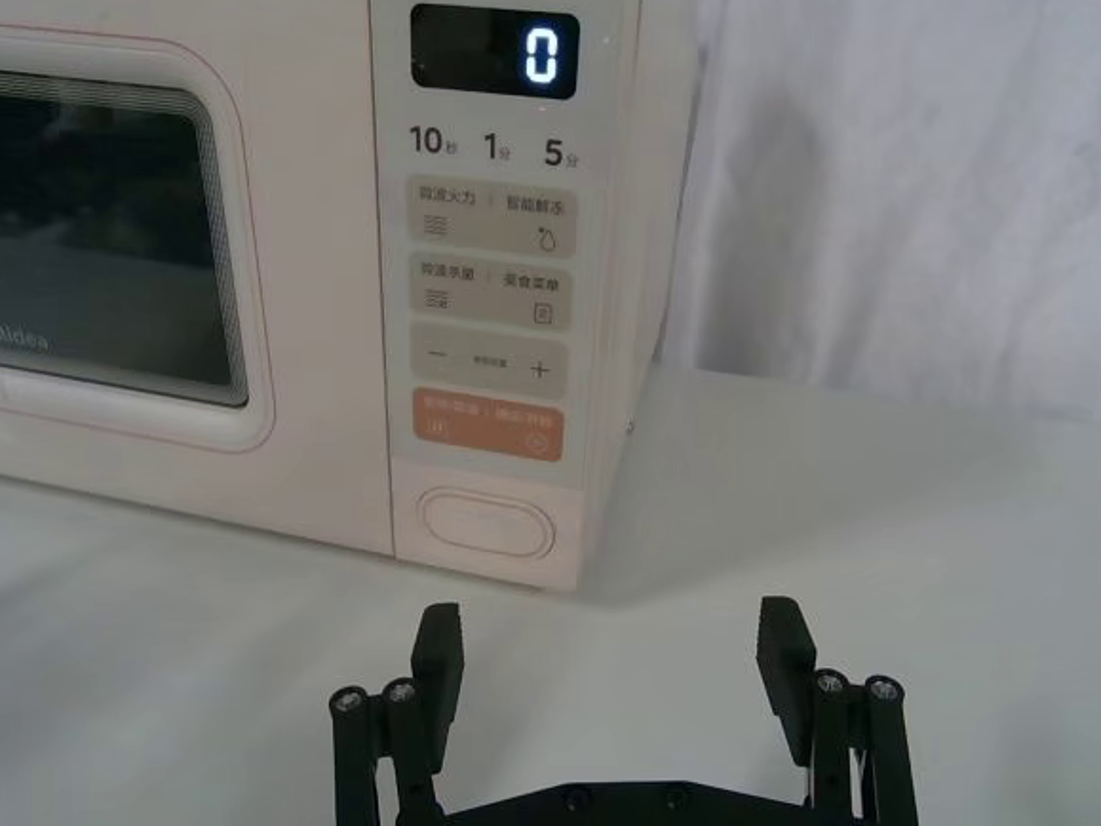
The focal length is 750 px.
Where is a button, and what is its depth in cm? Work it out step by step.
Position in the image: (468, 520)
Opposite edges: (419, 510), (553, 536)
Size in the image = √((553 − 419)² + (536 − 510)²) = 136 px
Real size ≈ 5.7 cm
Depth = focal length × real size ÷ size in the image = 750 × 5.7 ÷ 136 = 31.4 cm
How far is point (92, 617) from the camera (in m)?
0.300
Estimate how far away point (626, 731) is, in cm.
27.2
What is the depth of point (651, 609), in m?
0.328
